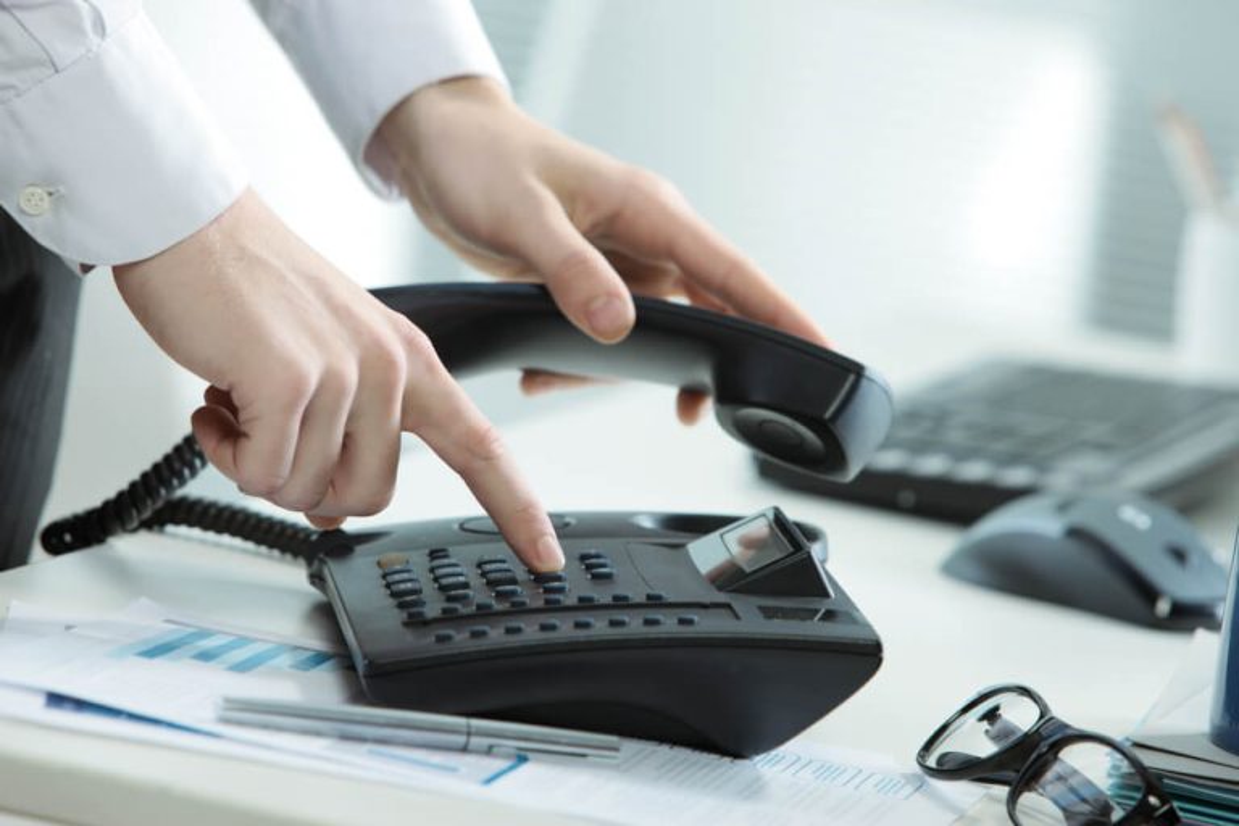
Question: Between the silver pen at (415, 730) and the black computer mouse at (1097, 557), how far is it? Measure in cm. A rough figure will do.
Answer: 41

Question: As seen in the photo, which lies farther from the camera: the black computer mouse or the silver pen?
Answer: black computer mouse

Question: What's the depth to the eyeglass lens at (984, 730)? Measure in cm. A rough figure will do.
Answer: 88

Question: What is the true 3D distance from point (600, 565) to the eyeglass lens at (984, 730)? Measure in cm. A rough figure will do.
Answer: 14

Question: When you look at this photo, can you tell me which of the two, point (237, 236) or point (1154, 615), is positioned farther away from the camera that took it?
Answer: point (1154, 615)

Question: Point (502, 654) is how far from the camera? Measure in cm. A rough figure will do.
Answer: 83

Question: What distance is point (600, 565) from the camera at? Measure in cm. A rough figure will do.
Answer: 90

